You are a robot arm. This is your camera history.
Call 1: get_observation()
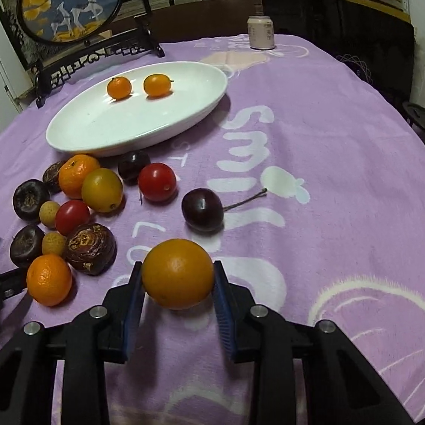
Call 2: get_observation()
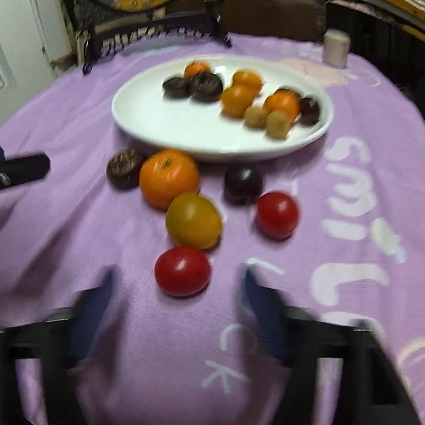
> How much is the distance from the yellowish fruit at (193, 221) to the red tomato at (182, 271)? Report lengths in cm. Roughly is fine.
It's about 3cm.
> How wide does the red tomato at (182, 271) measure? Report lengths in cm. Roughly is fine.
I'd put it at 3cm.
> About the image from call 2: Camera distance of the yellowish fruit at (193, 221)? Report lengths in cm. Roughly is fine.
It's 14cm away.
